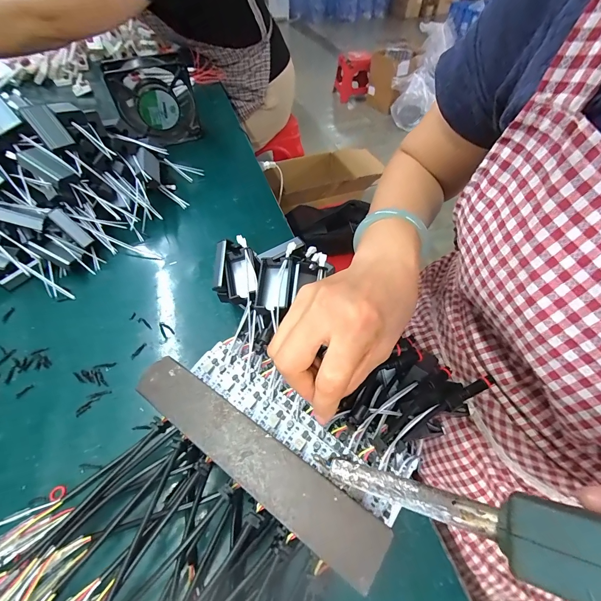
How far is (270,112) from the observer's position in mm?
1016

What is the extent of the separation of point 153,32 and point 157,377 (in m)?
1.056

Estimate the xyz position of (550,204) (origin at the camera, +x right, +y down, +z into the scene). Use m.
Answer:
(0.138, -0.053, 0.169)

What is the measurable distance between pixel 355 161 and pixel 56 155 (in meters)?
1.094

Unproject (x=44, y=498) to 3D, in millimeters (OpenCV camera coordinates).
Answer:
(-189, 146, 226)

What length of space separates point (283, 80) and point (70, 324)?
988 mm

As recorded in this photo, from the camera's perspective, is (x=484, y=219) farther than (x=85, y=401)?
No

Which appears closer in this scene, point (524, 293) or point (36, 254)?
point (524, 293)

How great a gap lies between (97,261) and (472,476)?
0.452 m

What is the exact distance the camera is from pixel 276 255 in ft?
0.986

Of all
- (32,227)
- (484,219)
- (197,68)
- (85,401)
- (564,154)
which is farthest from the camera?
(197,68)

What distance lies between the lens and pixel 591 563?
9.7 centimetres

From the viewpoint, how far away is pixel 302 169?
1.175 m

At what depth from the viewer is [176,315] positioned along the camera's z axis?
32.7cm

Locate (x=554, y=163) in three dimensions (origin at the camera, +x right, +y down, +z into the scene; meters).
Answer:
(0.141, -0.076, 0.170)

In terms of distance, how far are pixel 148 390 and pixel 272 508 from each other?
0.405ft

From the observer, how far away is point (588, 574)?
9.7 cm

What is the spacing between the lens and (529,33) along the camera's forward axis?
0.194 metres

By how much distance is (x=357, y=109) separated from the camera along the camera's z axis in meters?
2.255

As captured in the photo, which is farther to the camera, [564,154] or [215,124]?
[215,124]

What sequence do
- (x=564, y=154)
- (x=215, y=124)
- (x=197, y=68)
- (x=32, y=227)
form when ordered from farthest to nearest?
(x=197, y=68)
(x=215, y=124)
(x=32, y=227)
(x=564, y=154)

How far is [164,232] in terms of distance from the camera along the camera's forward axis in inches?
16.18

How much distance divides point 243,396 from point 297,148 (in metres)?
1.237
